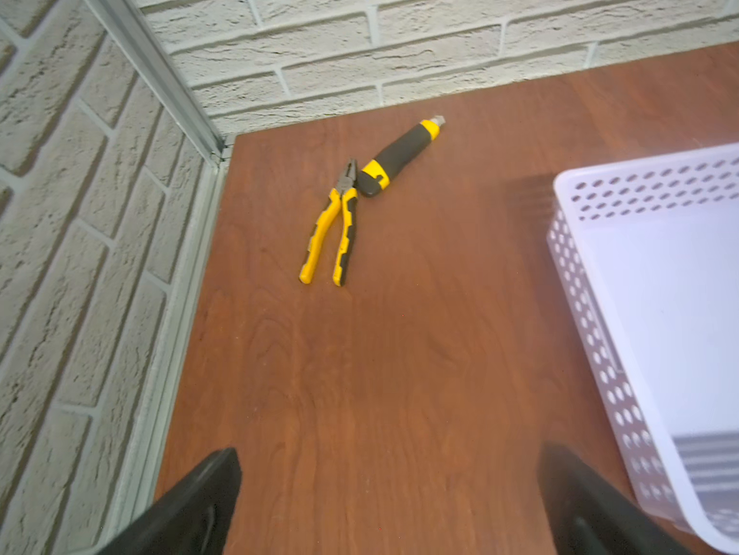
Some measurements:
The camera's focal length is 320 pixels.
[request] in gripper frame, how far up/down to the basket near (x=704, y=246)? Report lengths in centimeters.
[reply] down by 3.6 cm
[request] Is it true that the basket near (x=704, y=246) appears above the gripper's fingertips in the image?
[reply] yes
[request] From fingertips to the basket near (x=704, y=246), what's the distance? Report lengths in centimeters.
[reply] 39.2 cm
